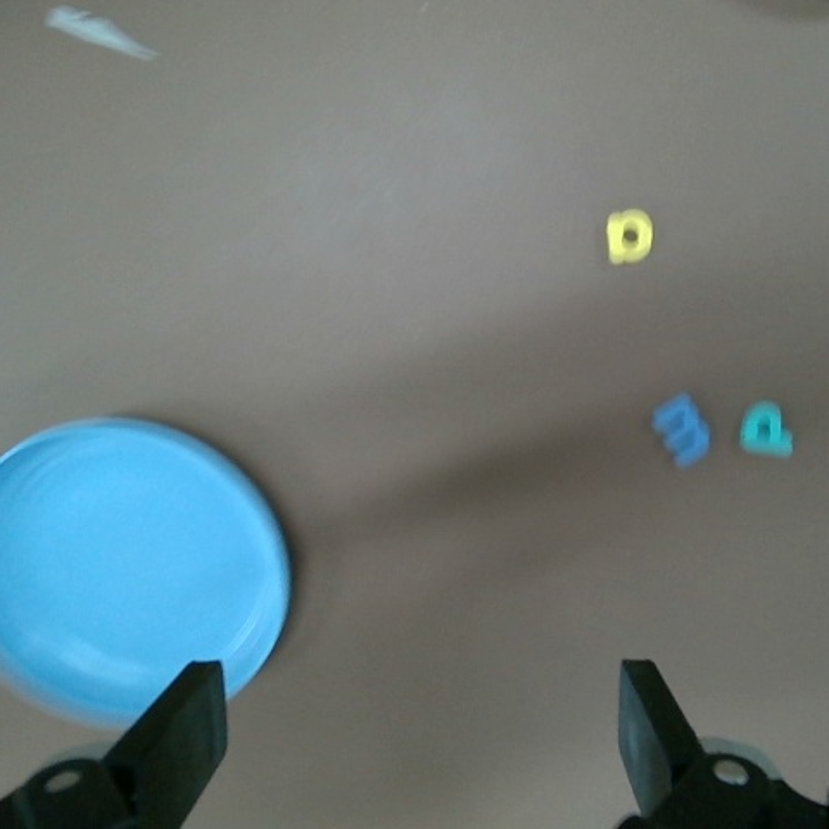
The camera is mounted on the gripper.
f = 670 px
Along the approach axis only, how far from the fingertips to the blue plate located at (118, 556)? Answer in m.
Estimated 0.257 metres.
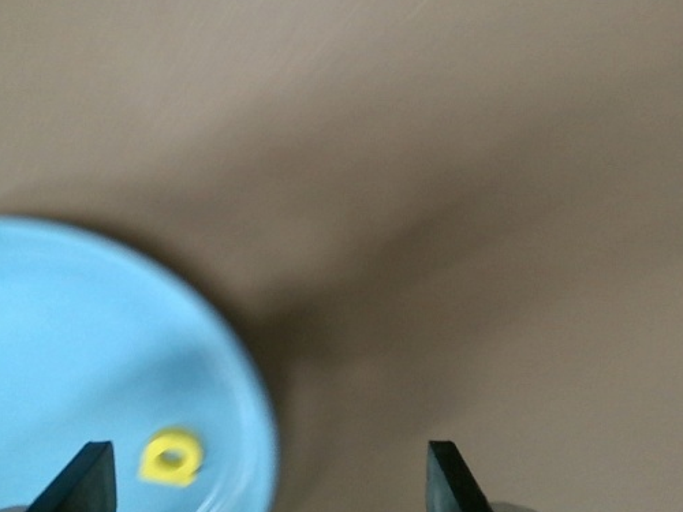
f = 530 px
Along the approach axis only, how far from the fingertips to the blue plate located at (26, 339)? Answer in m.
Estimated 0.055 metres.
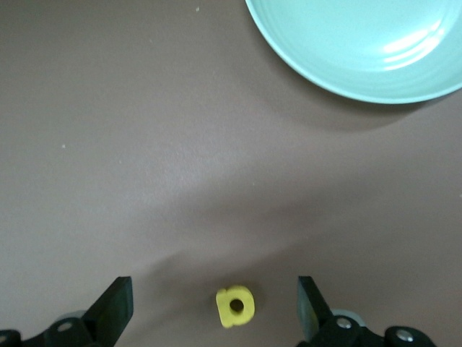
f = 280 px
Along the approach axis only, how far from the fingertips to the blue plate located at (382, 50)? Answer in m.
Estimated 0.055 metres.
